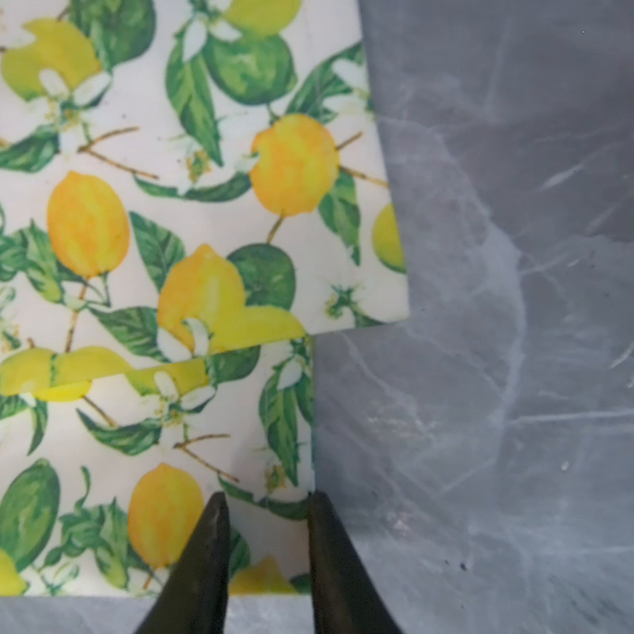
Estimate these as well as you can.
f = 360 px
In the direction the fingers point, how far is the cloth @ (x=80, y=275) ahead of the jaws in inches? 1.1
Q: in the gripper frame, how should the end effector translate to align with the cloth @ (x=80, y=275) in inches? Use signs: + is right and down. [-2.1, -2.1]
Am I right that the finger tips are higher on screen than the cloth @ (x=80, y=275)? no
